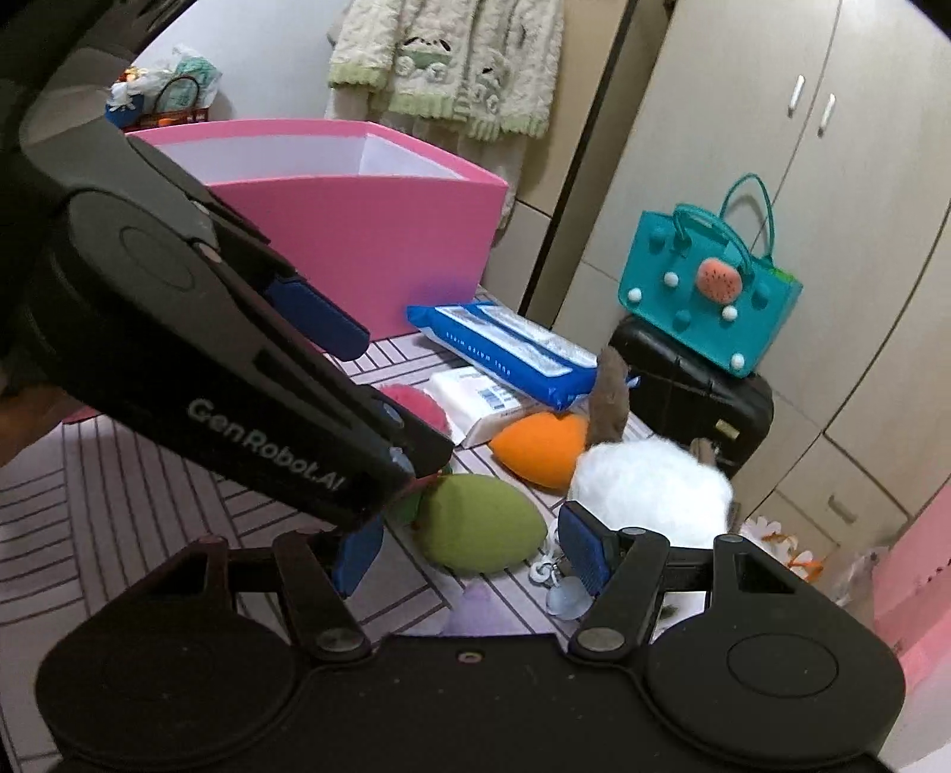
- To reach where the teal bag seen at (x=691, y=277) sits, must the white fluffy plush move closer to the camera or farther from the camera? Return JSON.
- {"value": "farther"}
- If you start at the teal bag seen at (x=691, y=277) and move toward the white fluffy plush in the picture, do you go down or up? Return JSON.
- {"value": "down"}
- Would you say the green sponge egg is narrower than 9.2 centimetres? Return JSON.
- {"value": true}
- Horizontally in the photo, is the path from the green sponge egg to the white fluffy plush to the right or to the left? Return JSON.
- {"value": "right"}
